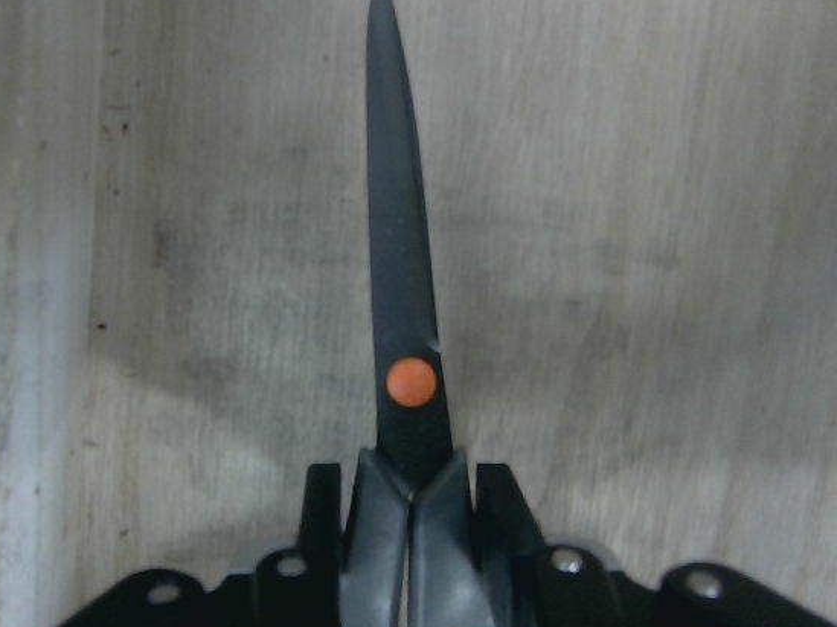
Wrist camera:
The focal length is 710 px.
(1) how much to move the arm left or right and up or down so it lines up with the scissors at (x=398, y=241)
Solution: Left: 0.3cm / up: 7.2cm.
